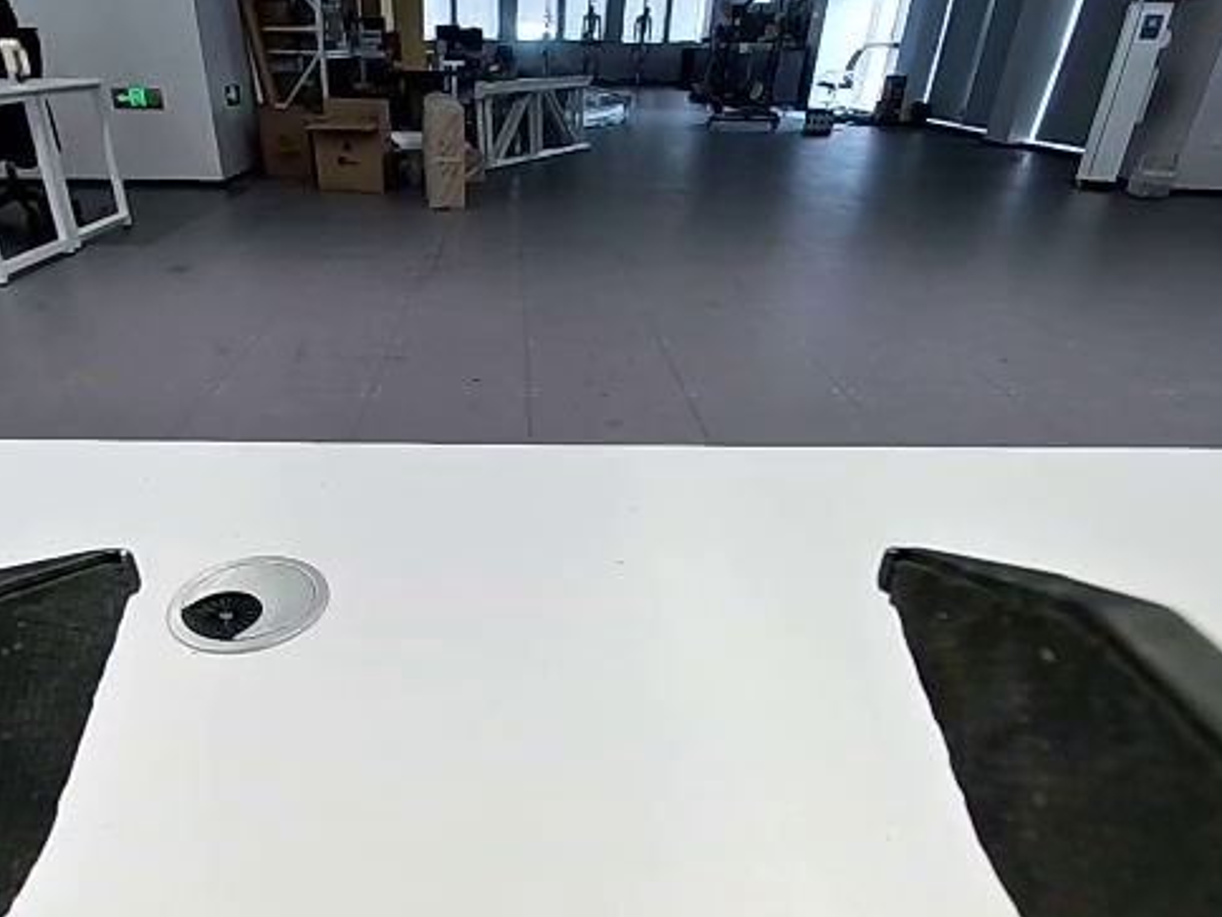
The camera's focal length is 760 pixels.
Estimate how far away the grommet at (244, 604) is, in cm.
27.9
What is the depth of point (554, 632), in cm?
28.7
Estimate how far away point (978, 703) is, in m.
0.079
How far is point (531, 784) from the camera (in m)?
0.228
